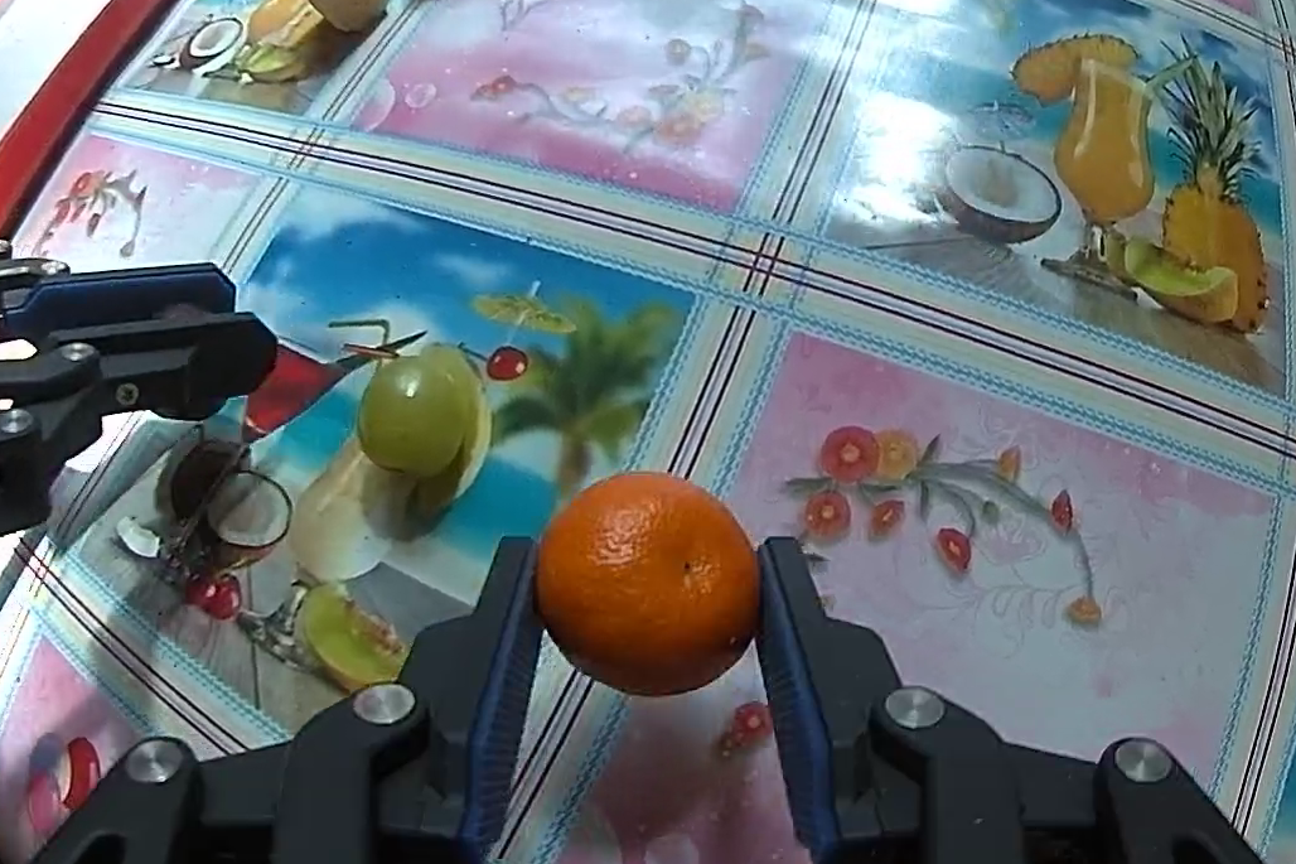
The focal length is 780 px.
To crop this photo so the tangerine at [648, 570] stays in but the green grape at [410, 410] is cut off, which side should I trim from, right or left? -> Left
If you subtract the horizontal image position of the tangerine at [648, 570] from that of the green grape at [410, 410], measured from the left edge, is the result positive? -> No
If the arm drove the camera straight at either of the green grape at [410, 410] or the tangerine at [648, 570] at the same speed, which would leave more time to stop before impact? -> The green grape
